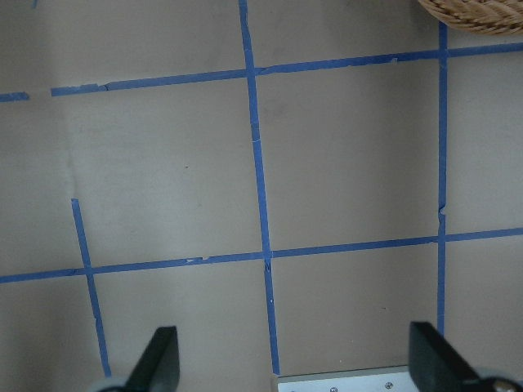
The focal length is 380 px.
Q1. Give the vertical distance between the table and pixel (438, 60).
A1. ~0 centimetres

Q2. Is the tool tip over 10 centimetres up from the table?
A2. Yes

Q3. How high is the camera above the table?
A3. ~49 centimetres

